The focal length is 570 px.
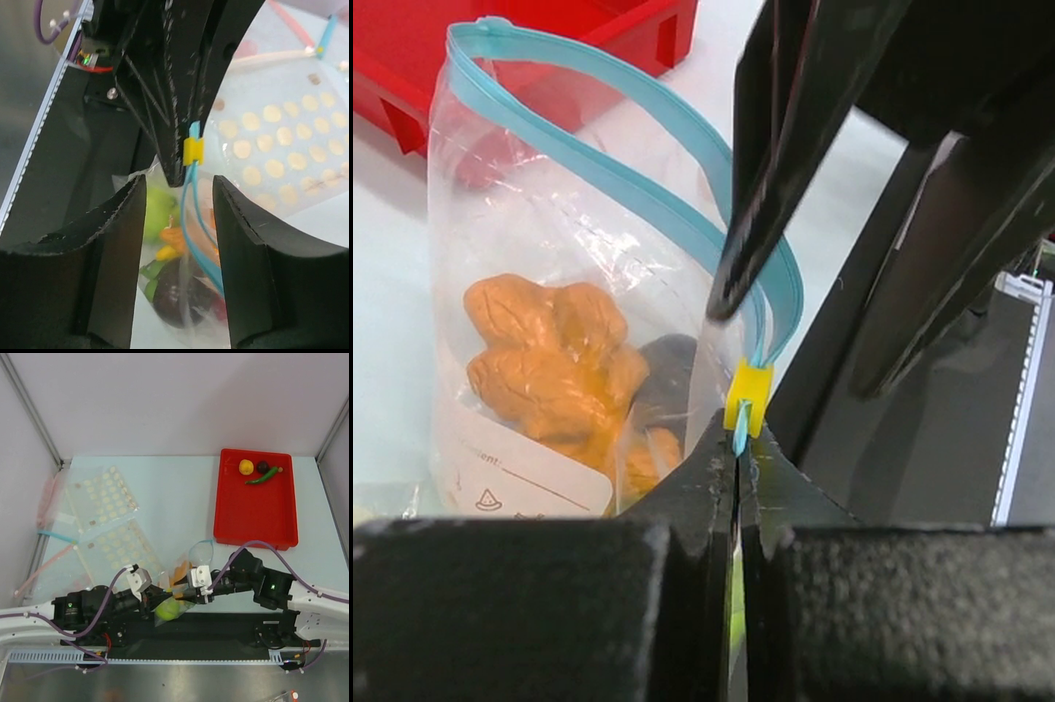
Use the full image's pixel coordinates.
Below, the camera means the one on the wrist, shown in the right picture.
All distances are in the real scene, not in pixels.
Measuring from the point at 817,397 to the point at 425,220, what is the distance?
0.946ft

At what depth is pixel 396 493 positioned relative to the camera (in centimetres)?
30.2

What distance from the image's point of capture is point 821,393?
364mm

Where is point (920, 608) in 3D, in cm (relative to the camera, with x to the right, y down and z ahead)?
(1.2, 1.4, 3.0)

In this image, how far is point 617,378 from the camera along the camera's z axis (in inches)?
11.56

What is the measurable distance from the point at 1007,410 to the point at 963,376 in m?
0.036

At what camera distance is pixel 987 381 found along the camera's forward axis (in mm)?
378

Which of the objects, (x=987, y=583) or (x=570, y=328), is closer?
(x=987, y=583)

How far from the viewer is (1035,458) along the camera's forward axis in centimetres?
35.1

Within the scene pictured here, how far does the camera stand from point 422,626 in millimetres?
31

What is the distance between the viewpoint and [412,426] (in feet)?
1.054

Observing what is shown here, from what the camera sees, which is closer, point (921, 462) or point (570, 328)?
point (570, 328)

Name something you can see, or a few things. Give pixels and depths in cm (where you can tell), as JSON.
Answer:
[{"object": "yellow clip", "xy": [747, 393], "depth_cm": 13.2}, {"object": "white label", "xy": [529, 474], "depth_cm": 26.5}, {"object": "light-blue zipper", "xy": [613, 170]}]

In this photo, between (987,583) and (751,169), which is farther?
(751,169)

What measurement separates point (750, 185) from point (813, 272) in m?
0.298

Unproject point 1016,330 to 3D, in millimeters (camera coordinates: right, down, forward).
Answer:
(232, -16, 405)

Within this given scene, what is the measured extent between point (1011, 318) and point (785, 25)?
14.47 inches

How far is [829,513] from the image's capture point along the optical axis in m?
0.081
